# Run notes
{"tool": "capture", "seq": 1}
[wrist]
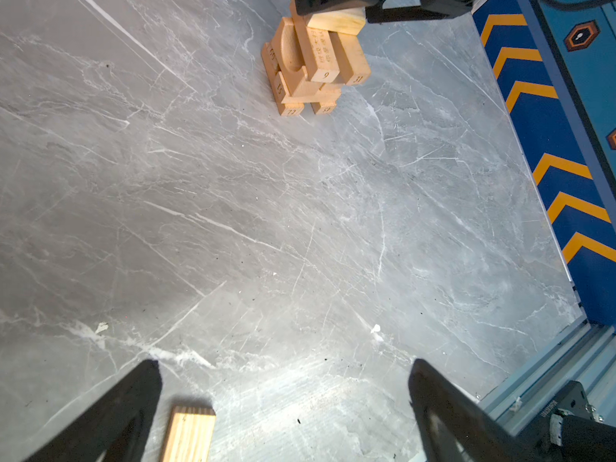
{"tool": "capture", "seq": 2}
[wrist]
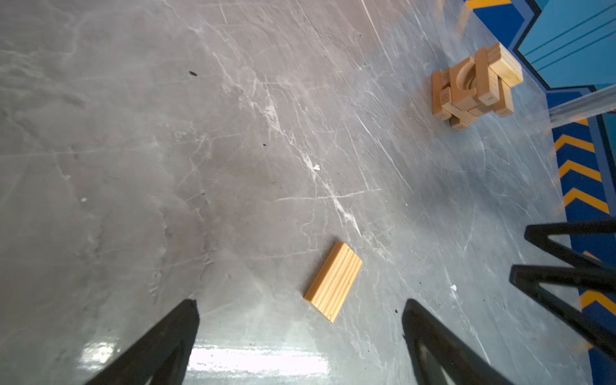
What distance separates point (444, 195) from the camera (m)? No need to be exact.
Approx. 0.32 metres.
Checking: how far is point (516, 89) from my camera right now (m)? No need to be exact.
Approx. 0.54 metres.
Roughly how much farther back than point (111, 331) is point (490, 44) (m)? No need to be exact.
Approx. 0.38 metres.
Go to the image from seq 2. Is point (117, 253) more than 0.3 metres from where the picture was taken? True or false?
False.
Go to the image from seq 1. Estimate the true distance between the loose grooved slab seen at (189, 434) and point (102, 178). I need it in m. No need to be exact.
Approx. 0.19 metres.
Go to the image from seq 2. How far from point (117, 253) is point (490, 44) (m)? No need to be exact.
Approx. 0.78 metres.
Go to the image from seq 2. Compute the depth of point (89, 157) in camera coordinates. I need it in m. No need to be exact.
Approx. 0.15 metres.
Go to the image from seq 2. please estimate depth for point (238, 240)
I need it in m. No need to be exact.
Approx. 0.18 metres.
